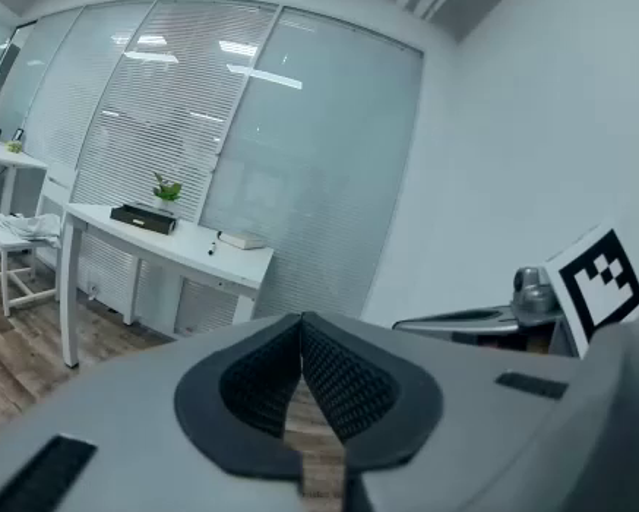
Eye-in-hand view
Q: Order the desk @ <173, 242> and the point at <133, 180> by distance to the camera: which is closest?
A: desk @ <173, 242>
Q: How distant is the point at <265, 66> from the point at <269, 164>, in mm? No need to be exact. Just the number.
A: 662
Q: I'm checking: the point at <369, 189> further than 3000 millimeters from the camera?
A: No
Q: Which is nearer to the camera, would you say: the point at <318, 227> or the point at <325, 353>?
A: point at <325, 353>
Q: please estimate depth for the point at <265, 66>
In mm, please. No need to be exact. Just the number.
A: 1022
